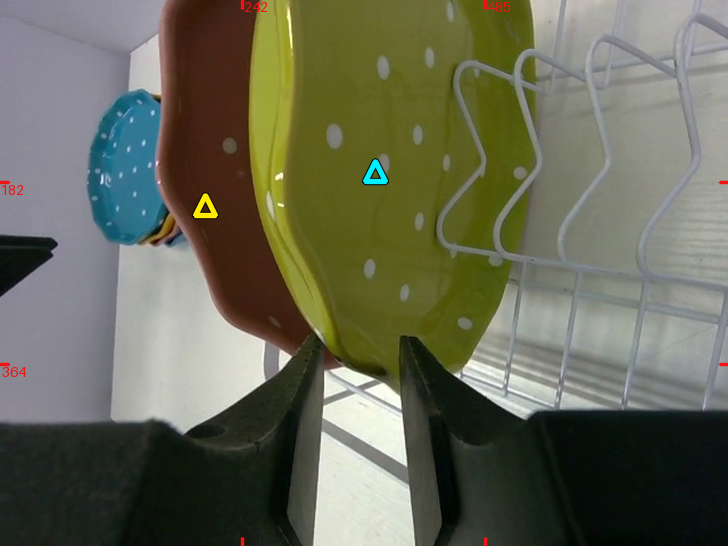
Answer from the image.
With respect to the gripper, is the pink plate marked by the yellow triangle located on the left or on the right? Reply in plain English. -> My answer: left.
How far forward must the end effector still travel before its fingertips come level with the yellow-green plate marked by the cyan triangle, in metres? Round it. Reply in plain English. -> Estimated 0.05 metres.
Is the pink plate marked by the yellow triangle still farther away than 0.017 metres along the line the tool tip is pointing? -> yes
